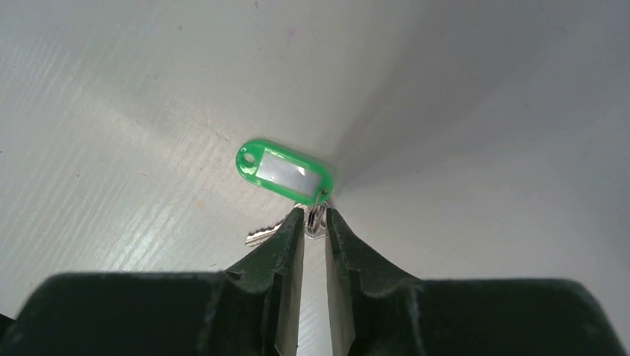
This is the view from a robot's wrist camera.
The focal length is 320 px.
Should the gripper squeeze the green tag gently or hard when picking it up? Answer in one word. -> Gently
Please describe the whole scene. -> A key on a ring with a green tag lies on a plain, pale grey surface. Two dark gripper fingers reach in from the bottom of the view, with their tips close to the key ring. A soft shadow stretches across the surface towards the upper right.
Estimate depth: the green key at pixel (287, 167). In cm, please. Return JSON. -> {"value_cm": 15.6}
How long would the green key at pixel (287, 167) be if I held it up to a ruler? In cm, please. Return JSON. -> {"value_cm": 4.9}
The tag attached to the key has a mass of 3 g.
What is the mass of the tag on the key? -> 3 g
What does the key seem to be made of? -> Silver-coloured metal
